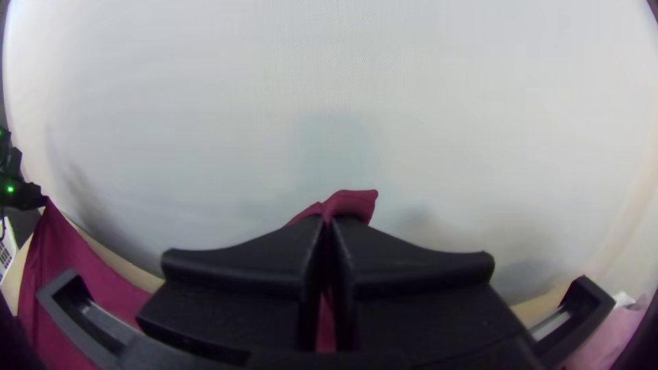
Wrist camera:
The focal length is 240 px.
depth at point (504, 133) (centimetres) = 15.9
point (327, 29) depth (from camera) (centimetres) = 13.4
depth reading for point (280, 79) (centimetres) = 15.0
viewer distance to point (244, 114) (centimetres) = 16.2
point (280, 79) to point (244, 114) straight line (centimetres) = 3.8
point (504, 133) / point (400, 211) distance (centimetres) = 11.6
